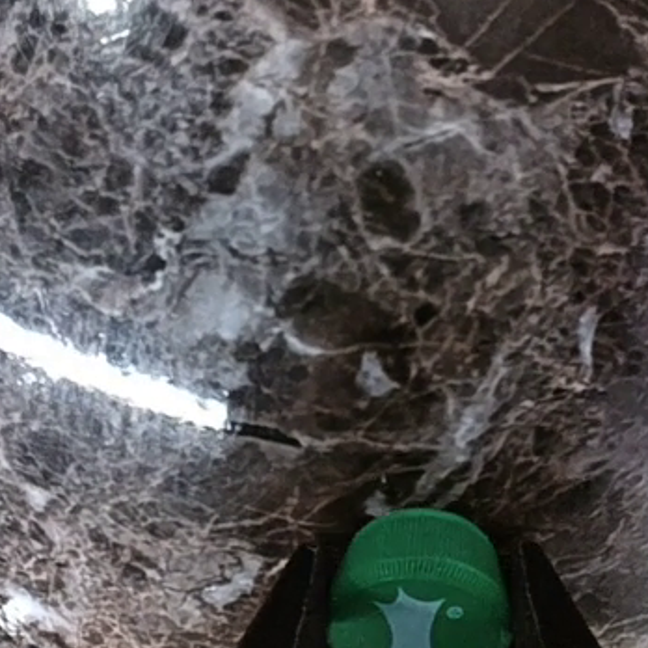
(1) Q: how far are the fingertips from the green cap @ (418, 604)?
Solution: about 0.015 metres
